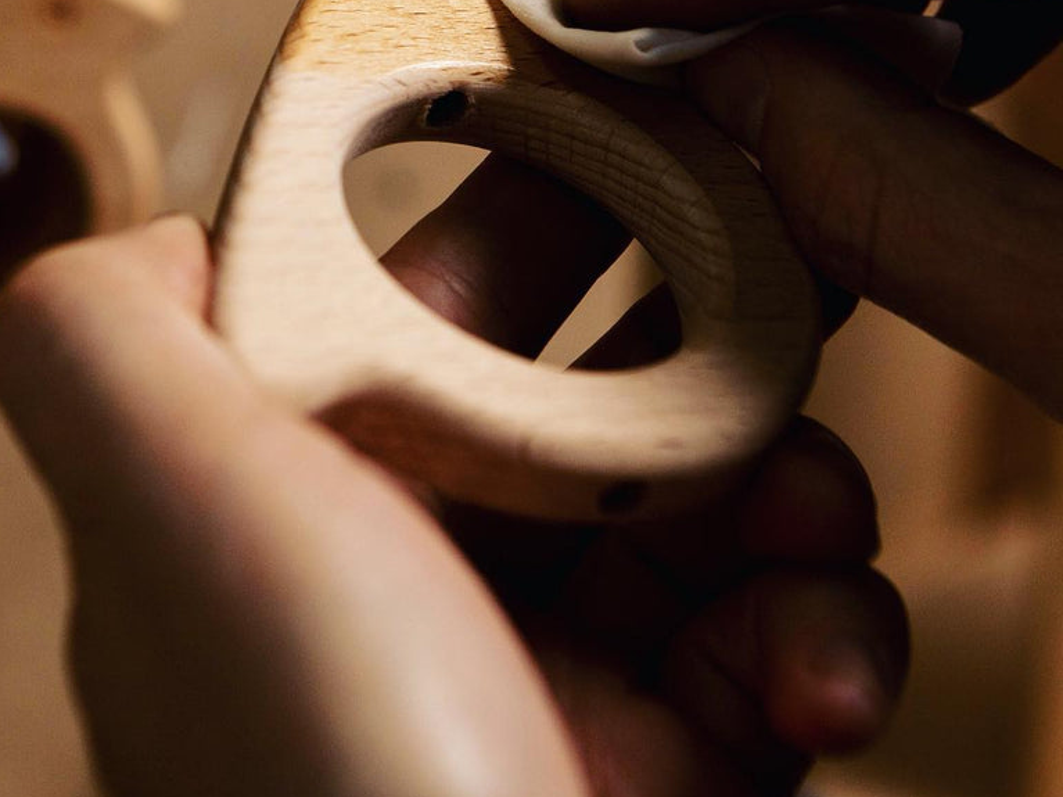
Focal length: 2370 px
Taking depth into account, the white cloth located at 609,43 and the folded cloth located at 674,47 are 0.8 cm apart.
The white cloth located at 609,43 is at a depth of 27.9 cm.
Looking through the camera, the spot at pixel 165,528 is about 22.5 cm away.
The depth of the folded cloth located at 674,47 is 27.9 cm.
The range from the camera to the spot at pixel 836,79 is 28.5 cm.
The camera is separated from the spot at pixel 671,232 by 27.8 cm.
Seen from the camera, the spot at pixel 609,119 lies at a depth of 28.1 cm.
